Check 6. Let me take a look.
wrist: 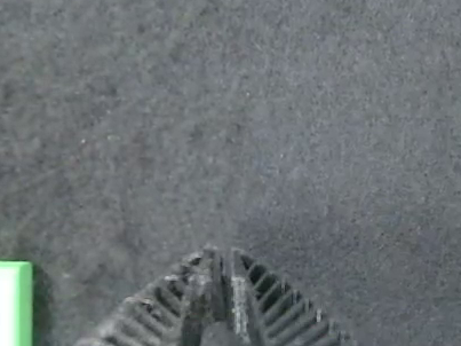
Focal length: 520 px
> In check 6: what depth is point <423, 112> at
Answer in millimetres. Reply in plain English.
In camera coordinates, point <423, 112> has a depth of 134 millimetres.
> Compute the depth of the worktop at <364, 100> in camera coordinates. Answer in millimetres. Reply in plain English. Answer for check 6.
The distance from the camera to the worktop at <364, 100> comes out to 135 millimetres.
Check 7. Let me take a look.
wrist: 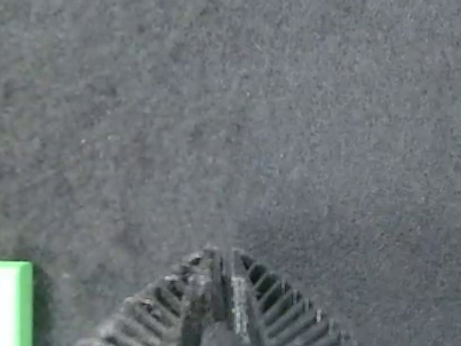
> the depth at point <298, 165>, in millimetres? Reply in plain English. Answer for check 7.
Looking through the camera, point <298, 165> is about 135 millimetres away.
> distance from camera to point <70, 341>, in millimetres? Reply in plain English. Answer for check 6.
The distance from the camera to point <70, 341> comes out to 135 millimetres.
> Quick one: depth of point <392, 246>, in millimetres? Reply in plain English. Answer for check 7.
The z-distance from the camera to point <392, 246> is 134 millimetres.
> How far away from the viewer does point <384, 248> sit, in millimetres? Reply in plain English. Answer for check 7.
The scene depth at point <384, 248> is 134 millimetres.
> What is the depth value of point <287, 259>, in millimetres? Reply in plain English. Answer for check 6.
Looking through the camera, point <287, 259> is about 134 millimetres away.
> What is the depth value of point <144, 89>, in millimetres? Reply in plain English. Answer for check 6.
The distance between the lens and point <144, 89> is 136 millimetres.
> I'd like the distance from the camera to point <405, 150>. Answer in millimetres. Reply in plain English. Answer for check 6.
Point <405, 150> is at a depth of 134 millimetres.
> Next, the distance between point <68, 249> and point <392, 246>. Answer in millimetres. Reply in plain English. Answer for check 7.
distance from point <68, 249> to point <392, 246> is roughly 84 millimetres
